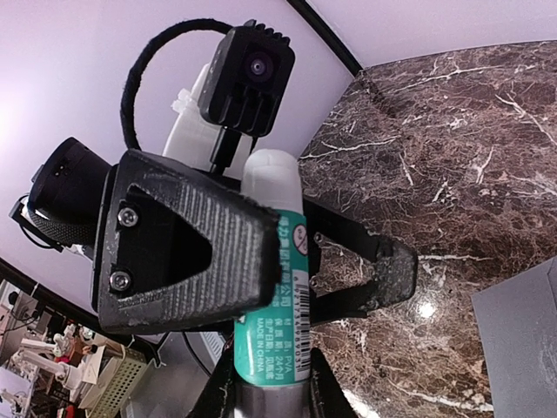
Of the glue stick at 279,335 and the spot at pixel 85,399, nearest the camera position is the glue stick at 279,335.
The depth of the spot at pixel 369,329 is 35 centimetres.
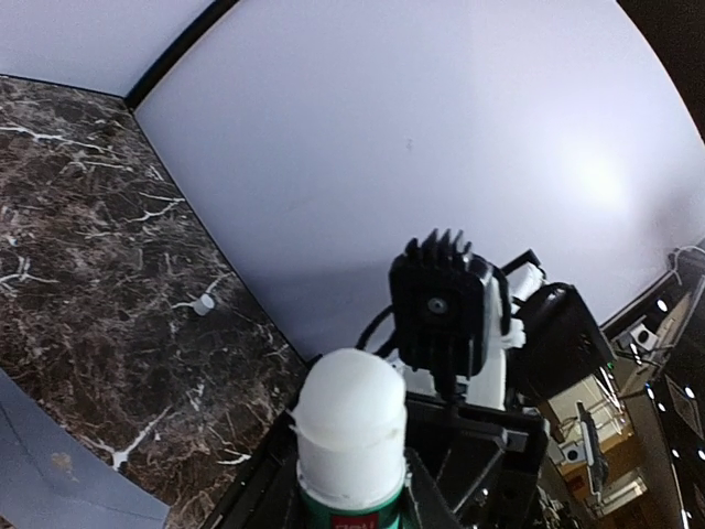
Of the spot at pixel 56,408 and the white cap at 353,413, nearest the camera position is the white cap at 353,413.
The depth of the spot at pixel 409,81 is 62 centimetres.
